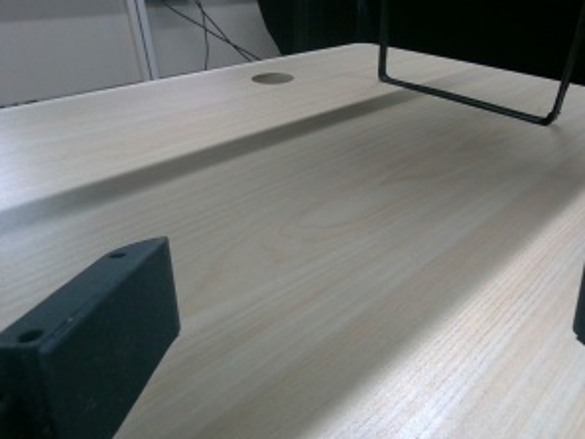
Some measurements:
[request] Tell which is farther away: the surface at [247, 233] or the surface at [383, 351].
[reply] The more distant is the surface at [247, 233].
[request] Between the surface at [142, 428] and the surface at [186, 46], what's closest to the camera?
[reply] The surface at [142, 428].
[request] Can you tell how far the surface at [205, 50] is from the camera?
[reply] Its depth is about 173.6 centimeters.
